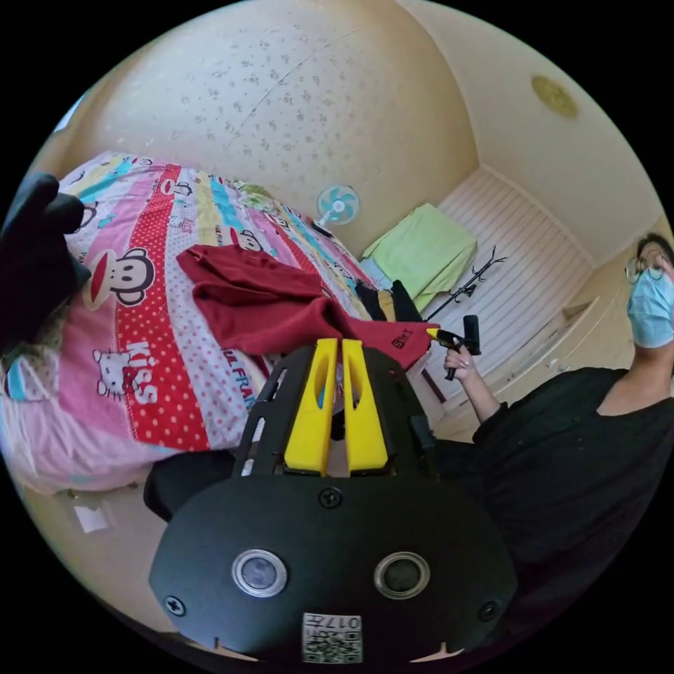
> between pixel [201, 386] and the red shirt at [260, 294] which is further from camera
red shirt at [260, 294]
> Check whether the camera can see a small fan. Reply YES or NO.
YES
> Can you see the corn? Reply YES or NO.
NO
> Compared with pixel [170, 304], is pixel [414, 278] closer to the camera? Reply YES or NO.
NO
> What's the length of the vector from pixel [456, 408] to pixel [472, 266], in metres? Leave out the unit.
1.65
